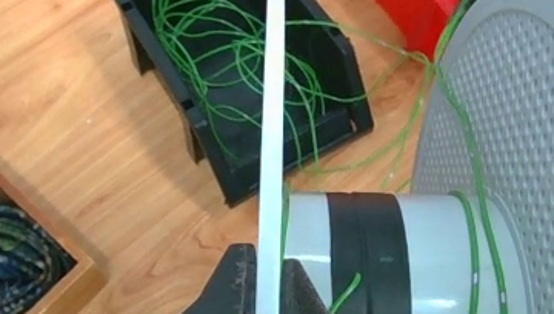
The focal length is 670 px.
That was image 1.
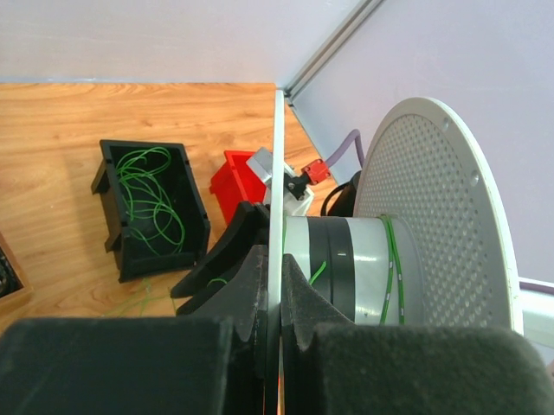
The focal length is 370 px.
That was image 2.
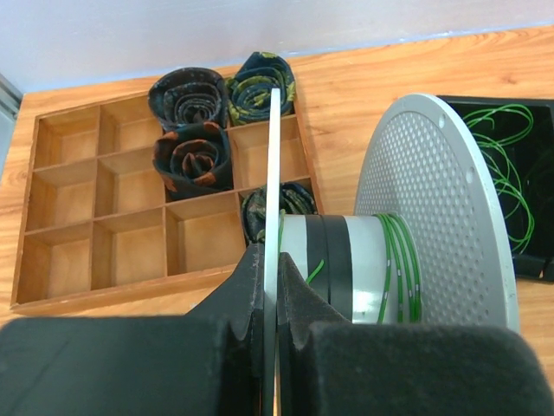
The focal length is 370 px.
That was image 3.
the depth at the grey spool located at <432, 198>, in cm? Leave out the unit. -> 14.3
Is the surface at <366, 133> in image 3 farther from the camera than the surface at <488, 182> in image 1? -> yes
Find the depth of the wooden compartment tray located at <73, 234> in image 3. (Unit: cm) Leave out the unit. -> 44.1
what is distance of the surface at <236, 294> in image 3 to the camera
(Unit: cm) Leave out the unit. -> 9.5
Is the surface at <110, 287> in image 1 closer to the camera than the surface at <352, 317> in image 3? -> no
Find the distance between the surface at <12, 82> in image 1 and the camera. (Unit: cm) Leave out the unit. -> 51.8
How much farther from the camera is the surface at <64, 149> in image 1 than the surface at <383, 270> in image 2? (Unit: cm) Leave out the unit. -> 33.9
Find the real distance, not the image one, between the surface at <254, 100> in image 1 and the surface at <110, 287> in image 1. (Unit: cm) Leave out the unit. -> 17.6
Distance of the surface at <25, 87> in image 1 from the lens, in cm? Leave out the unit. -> 51.7
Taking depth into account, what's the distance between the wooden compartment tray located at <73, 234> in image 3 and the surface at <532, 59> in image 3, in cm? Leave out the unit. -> 63.2
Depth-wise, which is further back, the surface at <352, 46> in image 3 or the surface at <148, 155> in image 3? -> surface at <352, 46> in image 3
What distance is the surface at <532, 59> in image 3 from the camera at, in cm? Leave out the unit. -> 50.1
